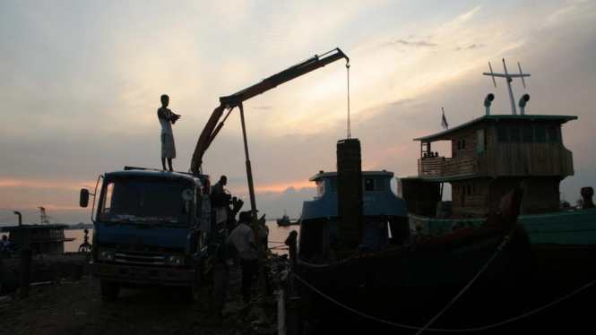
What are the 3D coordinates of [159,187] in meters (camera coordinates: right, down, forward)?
(-3.19, 0.47, 9.82)

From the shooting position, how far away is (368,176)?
12789 mm

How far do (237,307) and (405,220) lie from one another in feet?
18.7

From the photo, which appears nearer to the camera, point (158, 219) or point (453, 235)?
point (453, 235)

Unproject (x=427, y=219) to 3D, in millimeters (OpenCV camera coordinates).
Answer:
(6752, 2724, 22047)

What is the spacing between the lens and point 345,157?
10531mm

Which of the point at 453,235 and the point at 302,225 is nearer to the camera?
the point at 453,235

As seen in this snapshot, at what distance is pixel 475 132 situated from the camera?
21.4m

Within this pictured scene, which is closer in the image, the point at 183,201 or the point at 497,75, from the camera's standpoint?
the point at 183,201

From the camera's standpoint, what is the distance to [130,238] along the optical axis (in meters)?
9.36

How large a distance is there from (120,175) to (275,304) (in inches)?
193

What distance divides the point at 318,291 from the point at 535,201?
16065 mm

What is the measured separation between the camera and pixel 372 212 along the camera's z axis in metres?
12.3

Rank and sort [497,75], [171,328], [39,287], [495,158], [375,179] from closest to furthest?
1. [171,328]
2. [375,179]
3. [39,287]
4. [495,158]
5. [497,75]

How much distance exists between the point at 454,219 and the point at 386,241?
365 inches

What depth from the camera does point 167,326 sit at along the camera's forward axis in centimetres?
862

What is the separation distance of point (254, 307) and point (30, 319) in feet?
16.4

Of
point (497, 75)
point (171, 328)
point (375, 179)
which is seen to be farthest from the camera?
point (497, 75)

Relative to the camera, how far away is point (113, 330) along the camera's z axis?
8.29m

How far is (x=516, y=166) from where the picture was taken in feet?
64.8

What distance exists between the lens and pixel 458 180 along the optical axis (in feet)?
75.1

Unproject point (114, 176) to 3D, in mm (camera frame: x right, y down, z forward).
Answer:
(-4286, 220, 9898)

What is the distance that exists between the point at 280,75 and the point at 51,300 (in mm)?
9391
